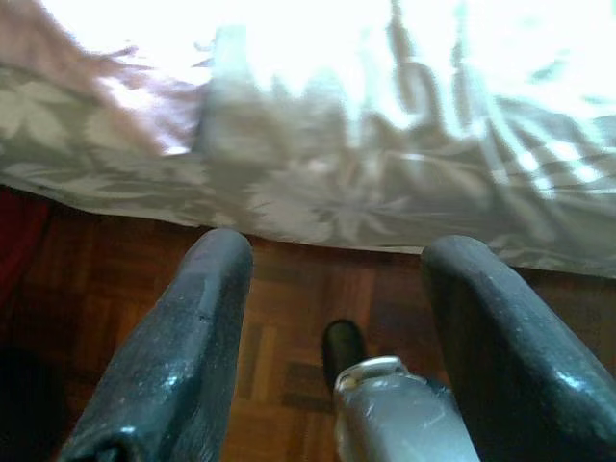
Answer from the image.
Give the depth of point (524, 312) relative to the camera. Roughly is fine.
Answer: 6 cm
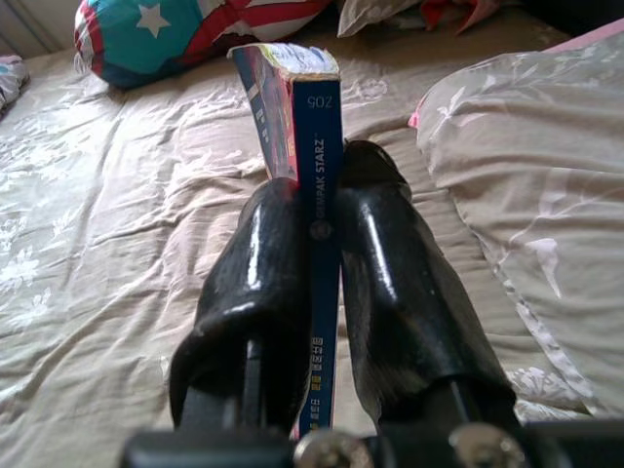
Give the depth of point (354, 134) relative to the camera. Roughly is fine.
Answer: 64 cm
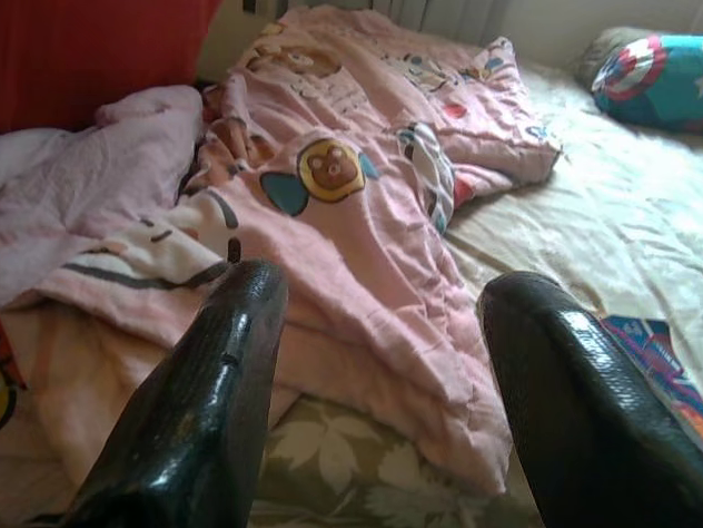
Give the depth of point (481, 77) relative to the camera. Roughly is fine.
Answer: 112 cm
